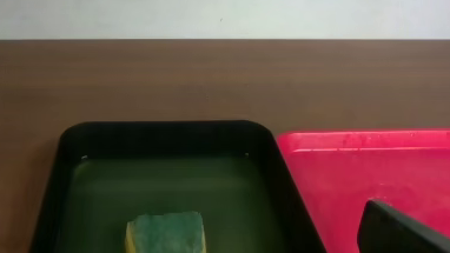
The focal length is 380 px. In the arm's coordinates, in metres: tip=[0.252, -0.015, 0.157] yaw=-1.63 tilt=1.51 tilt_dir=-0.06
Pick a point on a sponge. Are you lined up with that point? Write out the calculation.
Sponge: pixel (166, 252)
Going straight down, the gripper lands: below the image
Error right in the image ≈ 0.001 m
Error up in the image ≈ 0.099 m
Image right, in the arm's axes = (cos(yaw), sin(yaw)) = (cos(-1.63), sin(-1.63)) = (-0.059, -0.998)
Image up, in the arm's axes = (-sin(yaw), cos(yaw)) = (0.998, -0.059)
Move = error right × image right + error up × image up = 0.001 × (-0.059, -0.998) + 0.099 × (0.998, -0.059) = (0.099, -0.007) m
New position = tip + move = (0.252, -0.015) + (0.099, -0.007) = (0.351, -0.022) m
Length of the move = √(0.099² + (-0.007)²) = 0.099 m
Lined up (within 0.02 m)? 0.099 ≥ 0.02, so no
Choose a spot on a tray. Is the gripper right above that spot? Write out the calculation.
Tray: pixel (134, 168)
Going straight down, the gripper lands: below the image
Error right in the image ≈ -0.030 m
Error up in the image ≈ 0.207 m
Image right, in the arm's axes = (cos(yaw), sin(yaw)) = (cos(-1.63), sin(-1.63)) = (-0.059, -0.998)
Image up, in the arm's axes = (-sin(yaw), cos(yaw)) = (0.998, -0.059)
Move = error right × image right + error up × image up = -0.030 × (-0.059, -0.998) + 0.207 × (0.998, -0.059) = (0.208, 0.018) m
New position = tip + move = (0.252, -0.015) + (0.208, 0.018) = (0.460, 0.003) m
Length of the move = √(0.208² + 0.018²) = 0.209 m
Lined up (within 0.02 m)? 0.209 ≥ 0.02, so no
